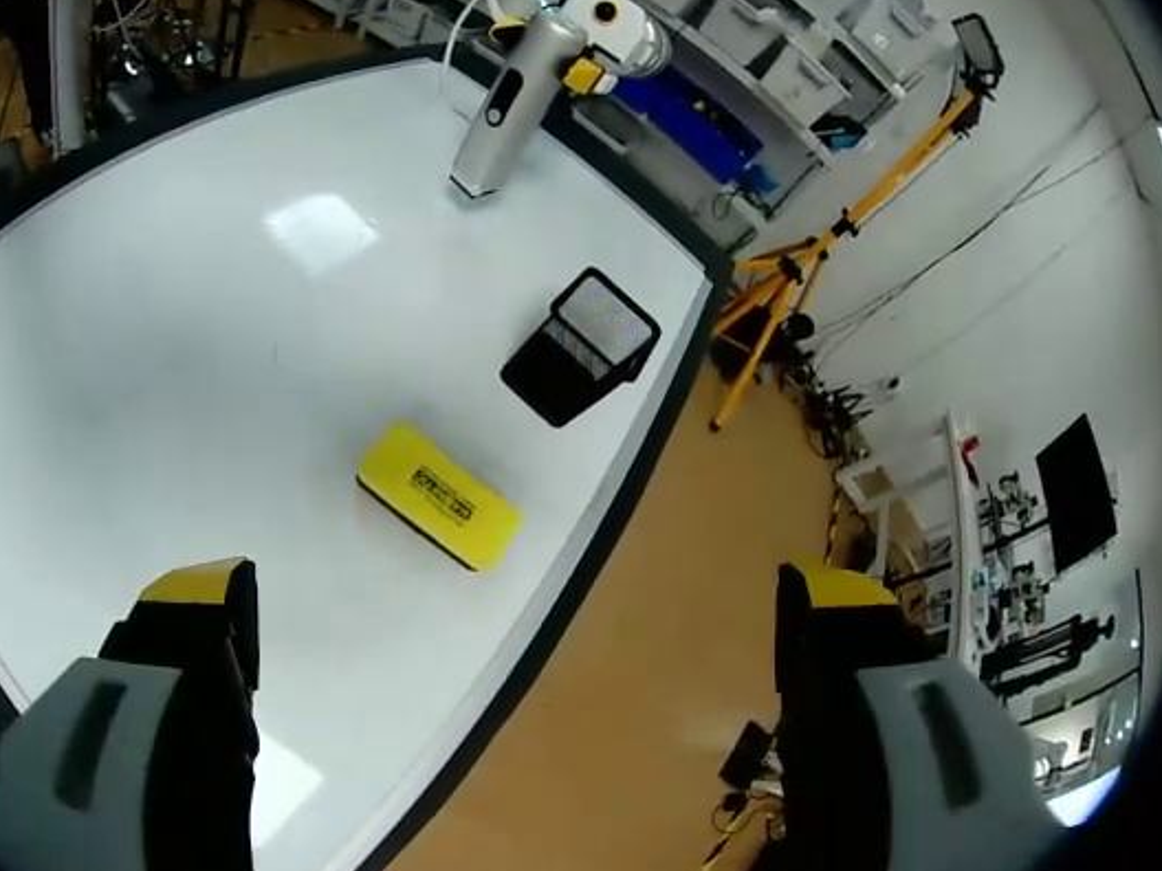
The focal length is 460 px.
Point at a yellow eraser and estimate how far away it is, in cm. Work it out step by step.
Position in the image: (441, 500)
Edges: (374, 446), (503, 549)
Size in the image = √((503 - 374)² + (549 - 446)²) = 165 px
Real size ≈ 10.8 cm
Distance = focal length × real size / size in the image = 460 × 10.8 / 165 = 30.1 cm
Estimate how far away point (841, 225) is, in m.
1.298
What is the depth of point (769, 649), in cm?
129.2
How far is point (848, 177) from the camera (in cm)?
160.6
